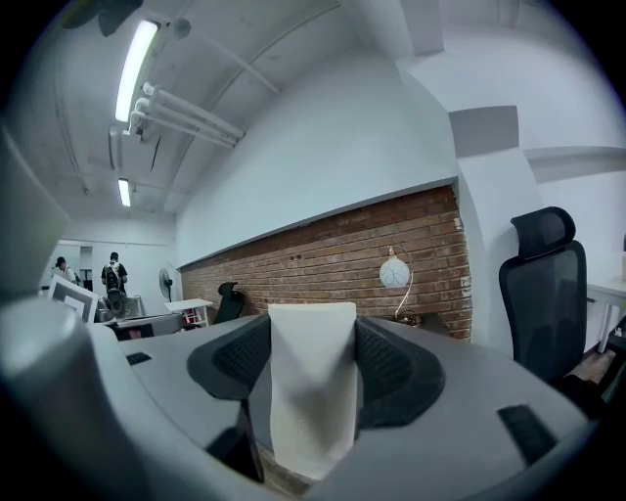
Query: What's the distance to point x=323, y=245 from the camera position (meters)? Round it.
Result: 1.02m
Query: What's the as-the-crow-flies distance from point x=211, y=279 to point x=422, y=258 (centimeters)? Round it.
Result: 262cm
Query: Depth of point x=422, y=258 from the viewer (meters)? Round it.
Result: 0.69m
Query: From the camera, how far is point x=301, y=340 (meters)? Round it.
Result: 0.09m
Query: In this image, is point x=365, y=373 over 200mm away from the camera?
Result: no
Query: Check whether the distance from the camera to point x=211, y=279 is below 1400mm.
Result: no
